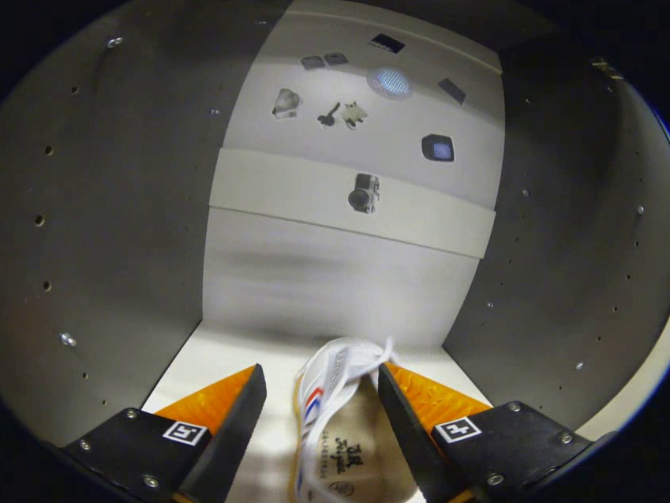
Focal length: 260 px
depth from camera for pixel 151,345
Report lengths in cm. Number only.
14.8
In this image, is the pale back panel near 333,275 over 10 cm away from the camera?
yes
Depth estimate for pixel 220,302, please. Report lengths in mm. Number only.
270
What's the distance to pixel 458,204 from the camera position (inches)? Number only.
10.9
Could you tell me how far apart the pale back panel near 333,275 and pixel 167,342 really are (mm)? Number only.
186
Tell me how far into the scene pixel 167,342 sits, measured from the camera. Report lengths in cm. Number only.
17.8
